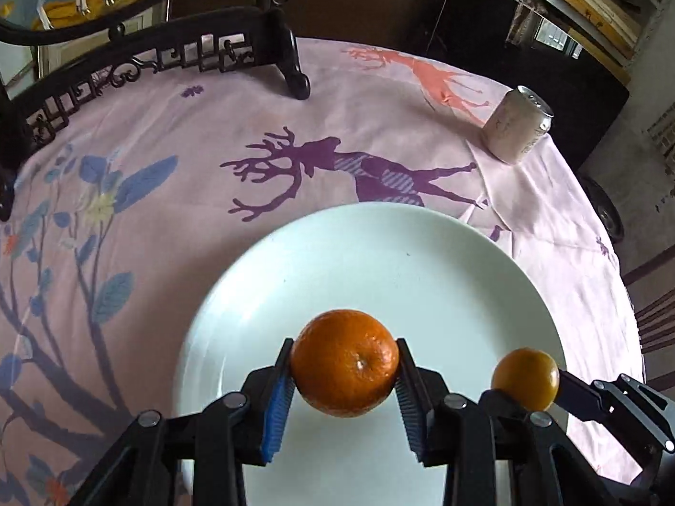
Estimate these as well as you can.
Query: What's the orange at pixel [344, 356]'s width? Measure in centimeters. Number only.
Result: 3.7
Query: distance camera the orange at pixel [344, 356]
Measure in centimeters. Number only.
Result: 9.3
